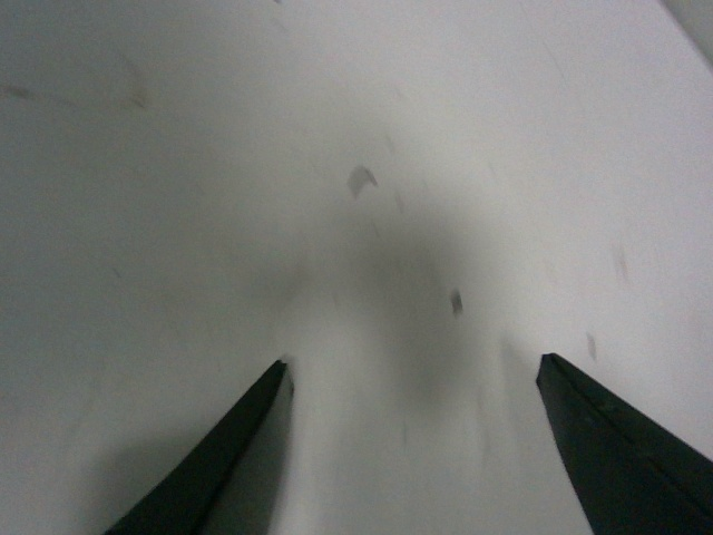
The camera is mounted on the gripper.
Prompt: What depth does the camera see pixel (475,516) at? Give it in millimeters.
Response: 127

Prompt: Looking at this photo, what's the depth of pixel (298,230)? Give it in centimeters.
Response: 12.1

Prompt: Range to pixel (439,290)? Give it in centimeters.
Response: 14.1

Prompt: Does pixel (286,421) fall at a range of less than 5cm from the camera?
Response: no

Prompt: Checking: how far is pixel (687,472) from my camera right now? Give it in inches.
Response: 2.6

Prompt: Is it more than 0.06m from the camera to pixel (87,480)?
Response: yes

